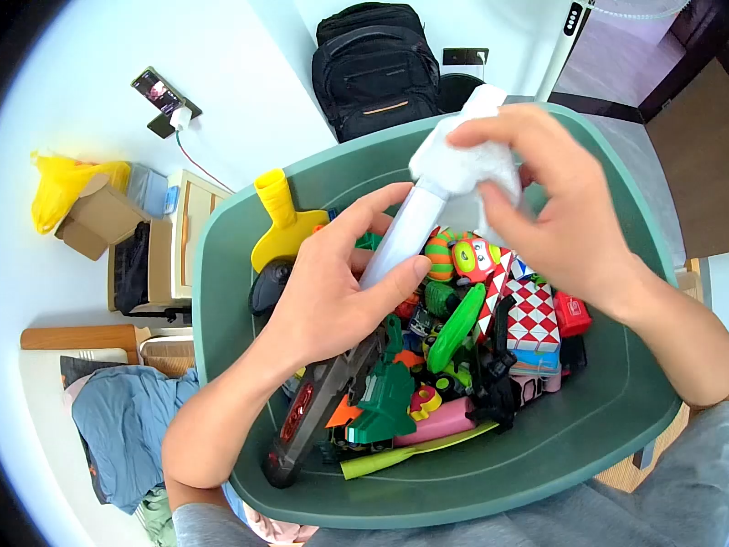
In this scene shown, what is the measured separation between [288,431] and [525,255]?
0.246 metres

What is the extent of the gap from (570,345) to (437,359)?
22.8cm

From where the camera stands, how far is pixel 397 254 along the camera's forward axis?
0.615ft

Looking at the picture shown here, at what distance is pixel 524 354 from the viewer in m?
0.343

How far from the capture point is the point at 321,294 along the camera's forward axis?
16.2 cm

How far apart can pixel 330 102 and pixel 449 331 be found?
672 millimetres

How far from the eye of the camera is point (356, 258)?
0.693 ft

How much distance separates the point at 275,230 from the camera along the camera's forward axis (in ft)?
1.086

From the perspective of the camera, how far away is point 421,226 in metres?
0.182

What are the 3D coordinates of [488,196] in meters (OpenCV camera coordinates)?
(0.075, -0.048, 0.156)

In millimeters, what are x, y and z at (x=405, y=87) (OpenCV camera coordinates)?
(96, -493, 621)

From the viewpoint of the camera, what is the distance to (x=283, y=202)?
0.287 metres

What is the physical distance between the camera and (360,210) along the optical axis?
0.177 metres

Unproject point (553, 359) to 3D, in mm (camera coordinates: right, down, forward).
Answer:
(264, 120, 317)

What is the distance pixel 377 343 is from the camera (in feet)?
0.629

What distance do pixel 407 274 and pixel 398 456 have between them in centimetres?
23.8
